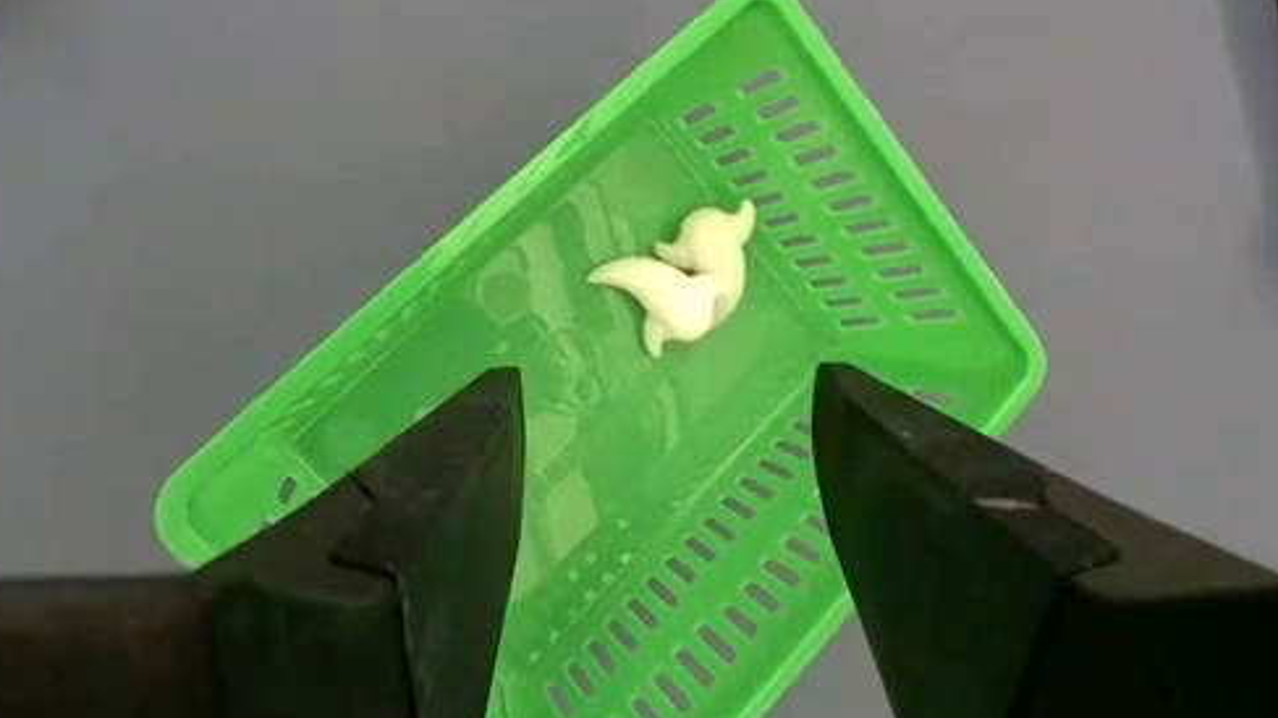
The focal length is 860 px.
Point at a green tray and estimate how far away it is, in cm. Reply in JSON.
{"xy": [902, 292], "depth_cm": 20.1}
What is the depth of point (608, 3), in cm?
21.5
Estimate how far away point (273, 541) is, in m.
0.066
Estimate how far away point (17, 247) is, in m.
0.177
